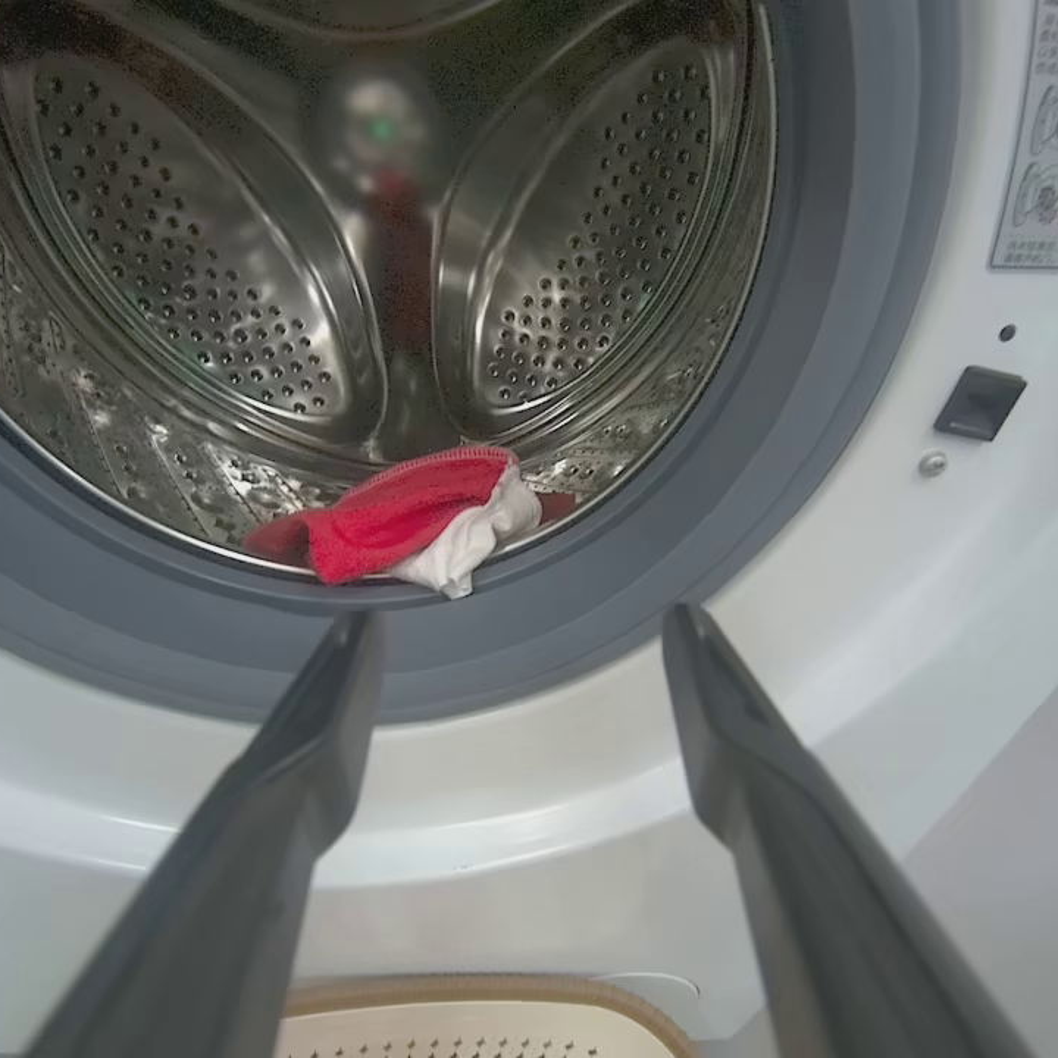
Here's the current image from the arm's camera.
[request] Viewed in portrait after a clockwise quarter-turn, does the washing machine near (x=877, y=276) lie toward the top or bottom?
[reply] Bottom.
[request] Starting from the middle of the photo, should the arm slide left or right to touch the washing machine near (x=877, y=276)?
[reply] Right.
